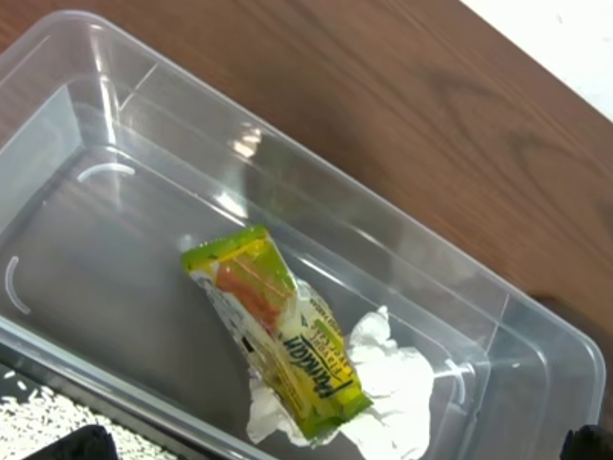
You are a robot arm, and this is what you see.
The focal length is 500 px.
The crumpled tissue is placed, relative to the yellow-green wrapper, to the right in this shot.
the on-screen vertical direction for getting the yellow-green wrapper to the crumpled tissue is down
